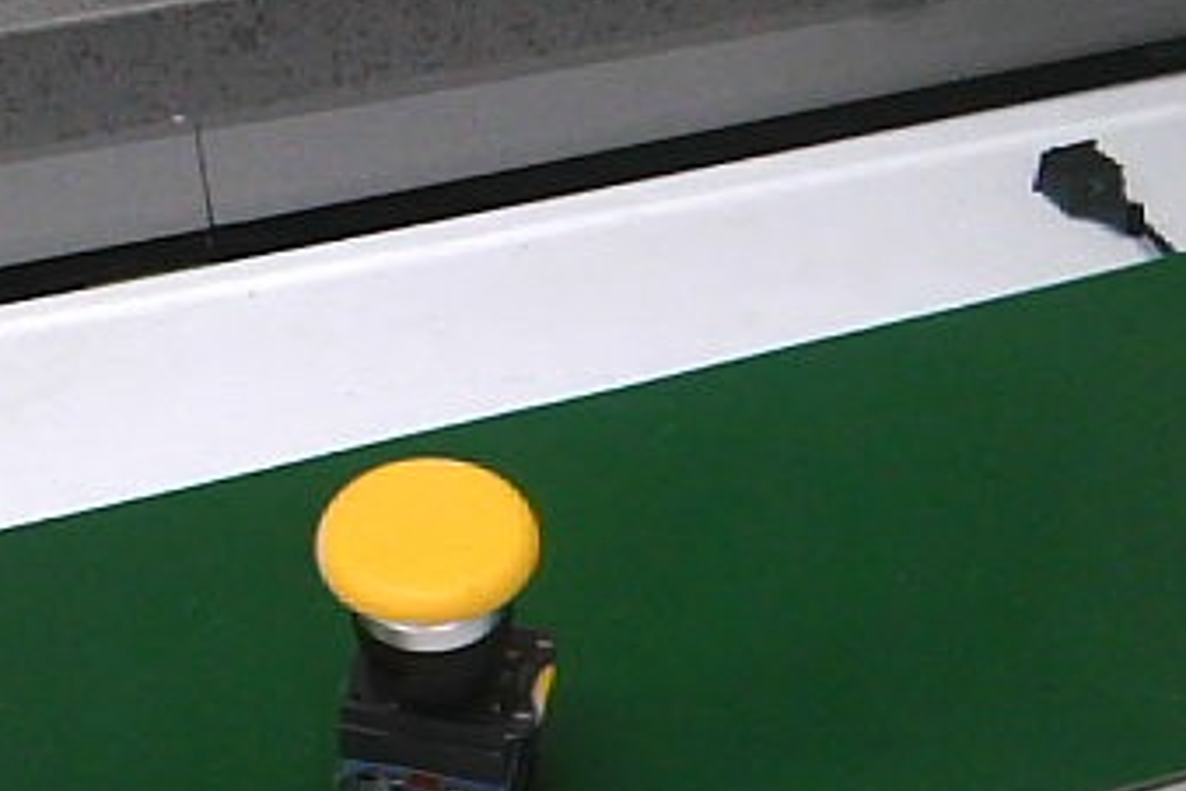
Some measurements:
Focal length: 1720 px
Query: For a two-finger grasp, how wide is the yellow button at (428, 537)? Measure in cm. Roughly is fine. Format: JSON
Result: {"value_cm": 4}
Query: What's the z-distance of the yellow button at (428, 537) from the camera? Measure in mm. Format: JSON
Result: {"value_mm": 290}
